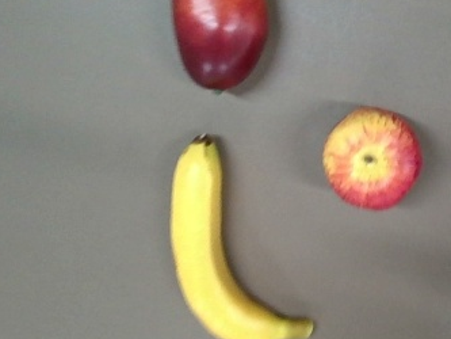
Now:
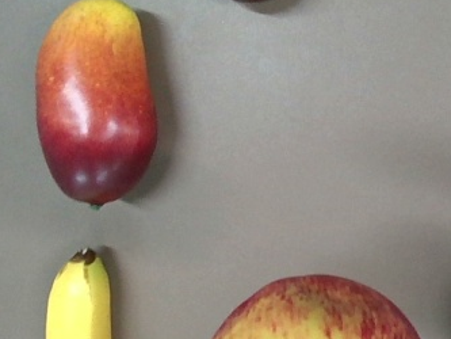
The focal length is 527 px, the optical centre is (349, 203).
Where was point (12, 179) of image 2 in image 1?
[139, 78]
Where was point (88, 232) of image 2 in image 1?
[202, 123]
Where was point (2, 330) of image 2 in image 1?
[127, 211]
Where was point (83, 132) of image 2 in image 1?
[213, 22]
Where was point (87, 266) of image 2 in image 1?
[207, 146]
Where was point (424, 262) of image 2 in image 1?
out of view
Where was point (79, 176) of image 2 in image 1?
[206, 64]
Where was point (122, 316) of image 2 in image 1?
[230, 197]
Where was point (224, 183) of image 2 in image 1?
[319, 76]
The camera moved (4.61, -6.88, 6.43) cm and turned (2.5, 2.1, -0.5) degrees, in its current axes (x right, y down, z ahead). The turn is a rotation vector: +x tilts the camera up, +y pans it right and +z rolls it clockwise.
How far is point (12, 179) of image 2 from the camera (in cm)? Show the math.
Match in image 1: (139, 78)
Lens distortion: small
Without the rotation = (139, 78) rotated by (-2.5, -2.1, 0.5) degrees = (119, 98)
Shift in x = 119 - 12 = 107 px
Pixels from centre = 119 - 349 = -230 px
Depth = (focal length * move right - pixels from centre * move ahead) / shift = (527 * 4.61 - (-230) * 6.43) / 107 = (2429.47 - (-1478.9)) / 107 = 3908.37 / 107 = 36.5 cm
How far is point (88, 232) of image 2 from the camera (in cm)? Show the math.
Match in image 1: (202, 123)
Lens distortion: small
Without the rotation = (202, 123) rotated by (-2.5, -2.1, 0.5) degrees = (182, 144)
Shift in x = 182 - 88 = 94 px
Pixels from centre = 182 - 349 = -167 px
Depth = (focal length * move right - pixels from centre * move ahead) / shift = (527 * 4.61 - (-167) * 6.43) / 94 = (2429.47 - (-1073.81)) / 94 = 3503.28 / 94 = 37.3 cm
